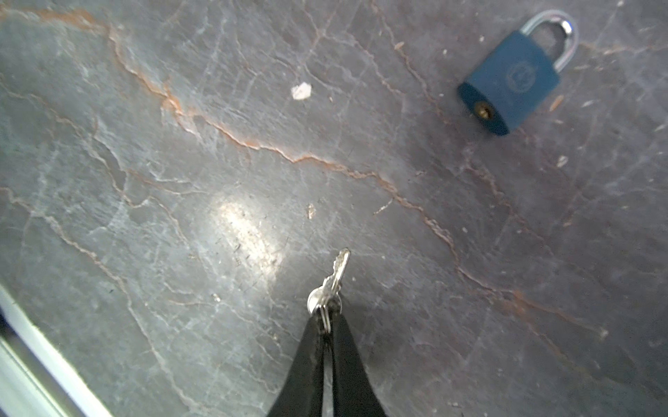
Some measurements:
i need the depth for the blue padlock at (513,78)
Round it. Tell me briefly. The blue padlock at (513,78) is at a depth of 8 cm.
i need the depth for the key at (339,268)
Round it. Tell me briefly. The key at (339,268) is at a depth of 10 cm.
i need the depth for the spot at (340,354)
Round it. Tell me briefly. The spot at (340,354) is at a depth of 7 cm.
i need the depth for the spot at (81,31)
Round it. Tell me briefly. The spot at (81,31) is at a depth of 10 cm.
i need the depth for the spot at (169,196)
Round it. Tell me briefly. The spot at (169,196) is at a depth of 10 cm.
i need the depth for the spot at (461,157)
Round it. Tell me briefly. The spot at (461,157) is at a depth of 9 cm.
